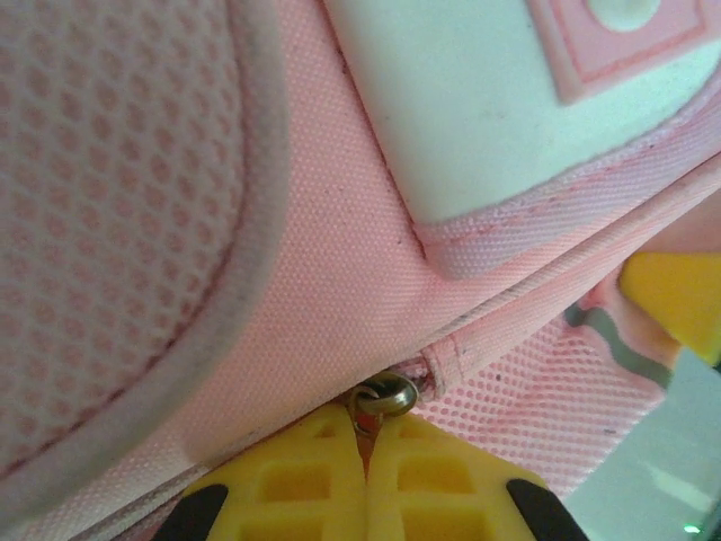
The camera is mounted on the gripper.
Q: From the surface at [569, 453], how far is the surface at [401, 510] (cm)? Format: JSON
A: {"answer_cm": 8.9}
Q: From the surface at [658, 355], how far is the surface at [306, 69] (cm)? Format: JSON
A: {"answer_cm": 14.5}
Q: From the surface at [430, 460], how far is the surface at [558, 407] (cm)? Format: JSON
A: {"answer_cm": 7.7}
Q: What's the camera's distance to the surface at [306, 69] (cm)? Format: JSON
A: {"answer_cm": 6.2}
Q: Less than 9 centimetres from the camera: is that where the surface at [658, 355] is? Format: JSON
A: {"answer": false}
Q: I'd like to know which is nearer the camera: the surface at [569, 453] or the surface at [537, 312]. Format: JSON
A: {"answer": "surface at [537, 312]"}
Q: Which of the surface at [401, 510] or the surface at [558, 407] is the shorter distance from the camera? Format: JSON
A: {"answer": "surface at [401, 510]"}
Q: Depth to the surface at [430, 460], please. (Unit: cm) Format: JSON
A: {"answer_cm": 6.9}
